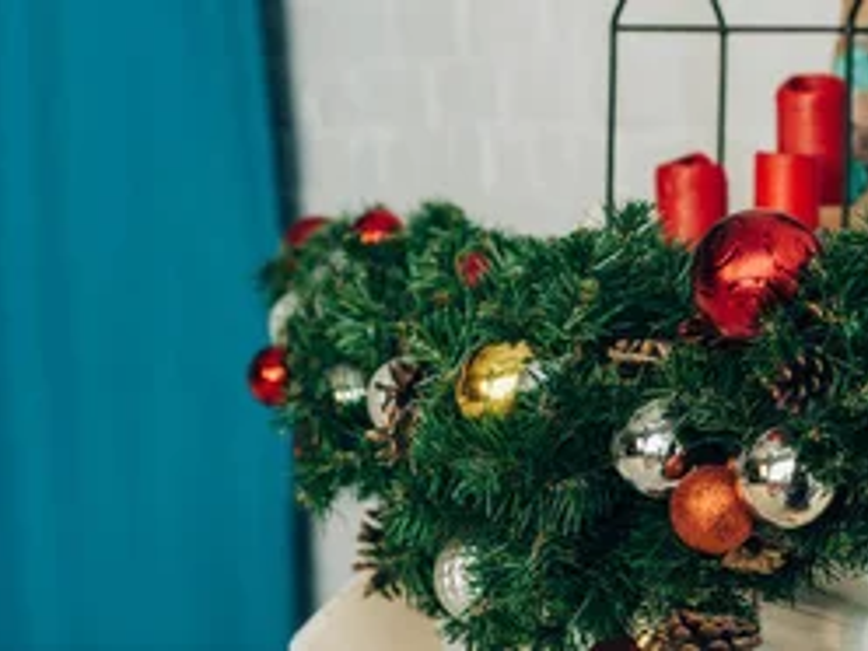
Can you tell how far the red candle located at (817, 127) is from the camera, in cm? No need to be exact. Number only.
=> 261
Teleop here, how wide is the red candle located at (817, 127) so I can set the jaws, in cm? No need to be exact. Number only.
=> 5
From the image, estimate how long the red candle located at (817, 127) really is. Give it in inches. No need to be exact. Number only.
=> 4
